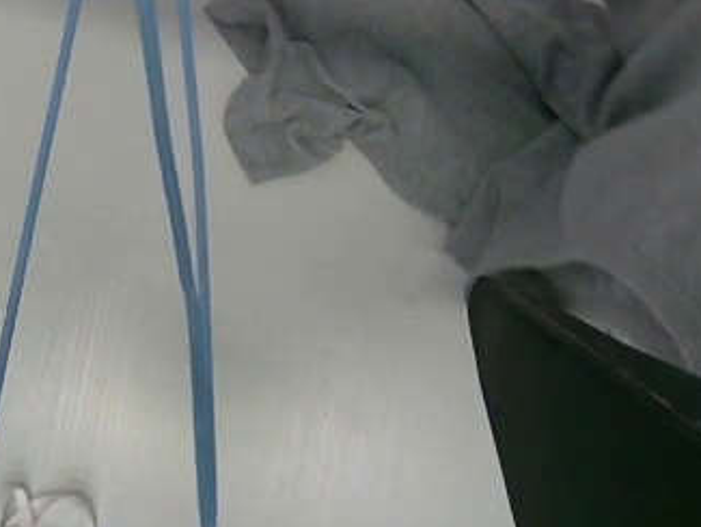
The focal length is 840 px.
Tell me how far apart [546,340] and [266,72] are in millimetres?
453

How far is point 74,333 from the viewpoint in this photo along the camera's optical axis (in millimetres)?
528

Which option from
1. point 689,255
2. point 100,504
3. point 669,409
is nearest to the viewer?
point 669,409

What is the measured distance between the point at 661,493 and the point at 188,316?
47.0 centimetres

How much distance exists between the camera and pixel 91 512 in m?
0.52

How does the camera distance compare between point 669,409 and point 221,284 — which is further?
point 221,284

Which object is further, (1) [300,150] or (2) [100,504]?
(1) [300,150]

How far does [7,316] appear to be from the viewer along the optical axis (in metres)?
0.52

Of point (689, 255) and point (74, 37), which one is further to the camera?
point (74, 37)

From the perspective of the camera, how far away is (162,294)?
541 millimetres

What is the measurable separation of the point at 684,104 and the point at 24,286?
1.295 ft

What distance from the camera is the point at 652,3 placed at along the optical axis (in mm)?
445

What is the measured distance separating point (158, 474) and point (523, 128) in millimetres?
332

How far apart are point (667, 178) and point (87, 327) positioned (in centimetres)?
35.7

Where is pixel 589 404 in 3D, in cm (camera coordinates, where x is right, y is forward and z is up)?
(2.8, 10.8, -1.7)

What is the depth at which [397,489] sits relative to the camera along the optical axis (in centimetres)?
55.4

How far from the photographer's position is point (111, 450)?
52.4cm

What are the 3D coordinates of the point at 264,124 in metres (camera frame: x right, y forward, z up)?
(-0.058, 0.556, 0.093)

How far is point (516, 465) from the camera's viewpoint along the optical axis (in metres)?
0.14

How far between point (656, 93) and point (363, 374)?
0.836ft

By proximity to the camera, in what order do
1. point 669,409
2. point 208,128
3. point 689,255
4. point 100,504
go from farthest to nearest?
point 208,128 > point 100,504 > point 689,255 > point 669,409

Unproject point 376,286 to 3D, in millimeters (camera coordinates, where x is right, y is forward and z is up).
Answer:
(16, 566, -14)

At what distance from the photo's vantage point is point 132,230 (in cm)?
54.1
